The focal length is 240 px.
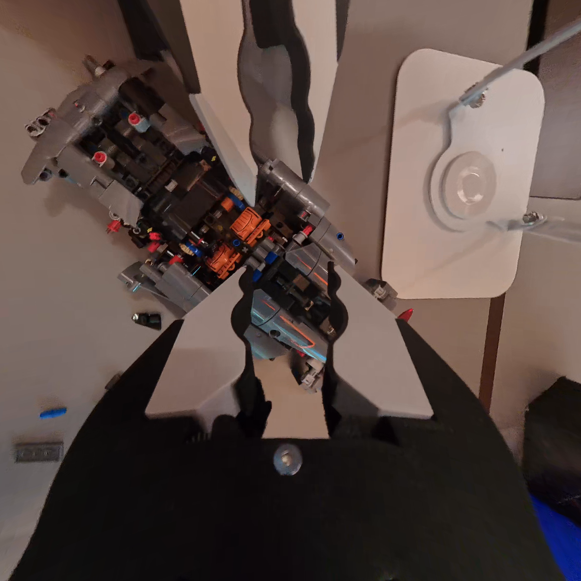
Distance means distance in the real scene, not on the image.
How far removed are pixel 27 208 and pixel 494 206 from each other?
0.413m

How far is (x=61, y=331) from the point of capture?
0.640 feet

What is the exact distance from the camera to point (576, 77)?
0.845ft

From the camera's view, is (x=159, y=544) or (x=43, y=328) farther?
(x=43, y=328)

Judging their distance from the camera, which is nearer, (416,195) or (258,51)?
(258,51)

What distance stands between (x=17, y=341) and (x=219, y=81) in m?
0.238

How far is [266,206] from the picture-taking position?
0.591 feet

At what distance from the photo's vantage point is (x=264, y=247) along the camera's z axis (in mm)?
165

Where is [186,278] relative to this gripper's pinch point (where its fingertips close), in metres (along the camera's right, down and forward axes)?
(-0.073, 0.007, 0.016)

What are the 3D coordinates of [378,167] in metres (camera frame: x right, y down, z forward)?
(0.083, -0.116, 0.230)

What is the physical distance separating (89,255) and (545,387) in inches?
20.89

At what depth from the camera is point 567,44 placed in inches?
9.83

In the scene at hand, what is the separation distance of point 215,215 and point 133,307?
0.354ft

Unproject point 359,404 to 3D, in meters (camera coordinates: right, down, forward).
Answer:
(0.019, 0.031, 0.067)

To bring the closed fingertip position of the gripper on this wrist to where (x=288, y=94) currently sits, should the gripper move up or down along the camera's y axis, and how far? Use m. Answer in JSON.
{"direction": "up", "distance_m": 0.149}

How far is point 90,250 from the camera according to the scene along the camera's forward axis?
0.191 m

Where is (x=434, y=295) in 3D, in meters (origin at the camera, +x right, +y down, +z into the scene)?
(0.153, 0.006, 0.259)

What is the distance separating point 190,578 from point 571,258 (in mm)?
446

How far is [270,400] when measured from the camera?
241 millimetres

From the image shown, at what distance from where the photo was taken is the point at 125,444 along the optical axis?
0.055 m

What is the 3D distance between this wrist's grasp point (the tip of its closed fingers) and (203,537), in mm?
126

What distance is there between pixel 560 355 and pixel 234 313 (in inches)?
17.30

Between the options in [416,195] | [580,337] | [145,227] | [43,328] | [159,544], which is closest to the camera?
[159,544]

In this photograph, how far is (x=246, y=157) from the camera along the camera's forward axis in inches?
5.30

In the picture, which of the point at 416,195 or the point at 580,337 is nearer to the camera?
the point at 416,195

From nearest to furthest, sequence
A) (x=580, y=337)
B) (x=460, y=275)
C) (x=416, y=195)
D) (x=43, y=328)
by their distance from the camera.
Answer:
(x=43, y=328)
(x=416, y=195)
(x=460, y=275)
(x=580, y=337)

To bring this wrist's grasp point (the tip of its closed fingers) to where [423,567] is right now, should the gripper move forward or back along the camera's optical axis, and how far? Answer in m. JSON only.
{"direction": "back", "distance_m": 0.115}
